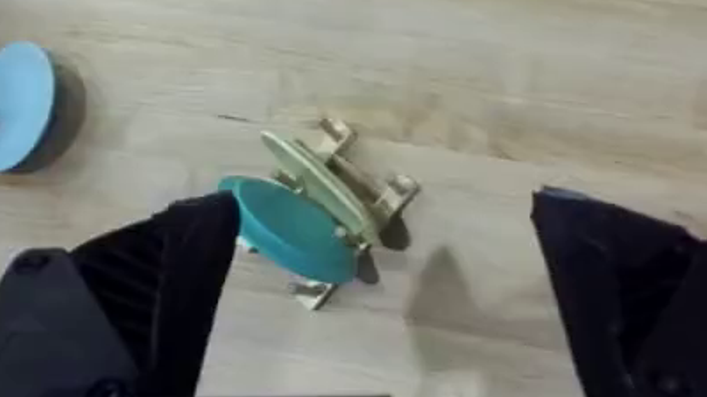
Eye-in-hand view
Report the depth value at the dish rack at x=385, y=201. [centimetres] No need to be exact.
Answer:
Approximately 50cm.
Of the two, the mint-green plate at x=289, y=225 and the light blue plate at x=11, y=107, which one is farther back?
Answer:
The light blue plate.
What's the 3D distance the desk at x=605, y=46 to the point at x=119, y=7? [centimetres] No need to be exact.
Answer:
Approximately 42cm.
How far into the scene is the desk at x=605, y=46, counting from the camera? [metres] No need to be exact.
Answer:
Approximately 0.50m.
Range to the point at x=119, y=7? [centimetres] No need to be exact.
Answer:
Approximately 59cm.
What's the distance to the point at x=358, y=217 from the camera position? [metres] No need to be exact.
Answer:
Approximately 0.42m.
